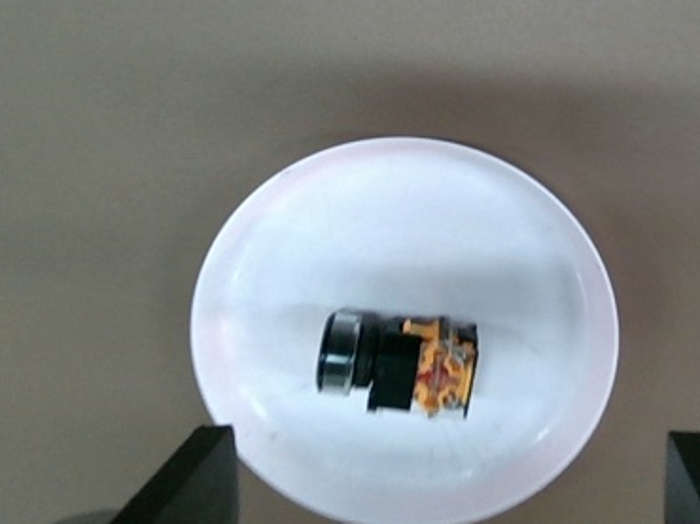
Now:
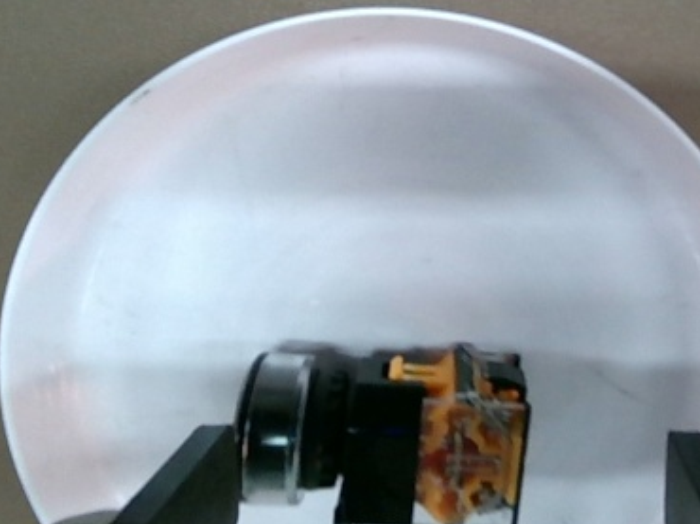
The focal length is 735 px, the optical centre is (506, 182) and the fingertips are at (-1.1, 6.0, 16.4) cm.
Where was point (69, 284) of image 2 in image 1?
[227, 267]
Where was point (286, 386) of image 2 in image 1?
[347, 333]
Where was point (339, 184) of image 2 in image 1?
[382, 221]
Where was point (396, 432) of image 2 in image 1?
[404, 360]
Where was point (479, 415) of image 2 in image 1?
[450, 354]
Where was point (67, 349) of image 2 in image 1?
[223, 302]
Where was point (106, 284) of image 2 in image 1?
[247, 267]
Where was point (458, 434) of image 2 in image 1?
[438, 363]
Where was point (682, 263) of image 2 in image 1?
[570, 279]
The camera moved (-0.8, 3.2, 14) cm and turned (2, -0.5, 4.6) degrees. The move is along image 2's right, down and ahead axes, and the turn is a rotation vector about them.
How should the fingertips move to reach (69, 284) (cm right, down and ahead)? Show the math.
Match in image 1: (227, 267)
Lens distortion: small
With the camera's turn undone = (227, 267) rotated by (-2, 0.5, -4.6) degrees = (242, 315)
Parallax in x = 242 − 69 = 173 px
Pixels from centre = 242 − 506 = -264 px
Depth = (focal length × move right − pixels from centre × move ahead) ÷ parallax = (735 × (-0.8) − (-264) × 14) ÷ 173 = (-588 − (-3696)) ÷ 173 = 3108 ÷ 173 = 18.0 cm
Right of the camera = (x − centre x) × depth ÷ focal length = (69 − 506) × 18.0 ÷ 735 = -10.7 cm
Down from the camera = (y − centre y) × depth ÷ focal length = (284 − 182) × 18.0 ÷ 735 = 2.5 cm
From the fingertips = (right, down, depth) − fingertips = (-10.7, 2.5, 18.0) − (-1.1, 6.0, 16.4) = (-9.6, -3.5, 1.6) cm
Between the fingers? no
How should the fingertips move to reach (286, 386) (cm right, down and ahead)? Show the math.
Match in image 1: (347, 333)
Lens distortion: small
With the camera's turn undone = (347, 333) rotated by (-2, 0.5, -4.6) degrees = (366, 372)
Parallax in x = 366 − 286 = 80 px
Pixels from centre = 366 − 506 = -140 px
Depth = (focal length × move right − pixels from centre × move ahead) ÷ parallax = (735 × (-0.8) − (-140) × 14) ÷ 80 = (-588 − (-1960)) ÷ 80 = 1372 ÷ 80 = 17.1 cm
Right of the camera = (x − centre x) × depth ÷ focal length = (286 − 506) × 17.1 ÷ 735 = -5.1 cm
Down from the camera = (y − centre y) × depth ÷ focal length = (386 − 182) × 17.1 ÷ 735 = 4.7 cm
From the fingertips = (right, down, depth) − fingertips = (-5.1, 4.7, 17.1) − (-1.1, 6.0, 16.4) = (-4.0, -1.3, 0.7) cm
Between the fingers? maybe
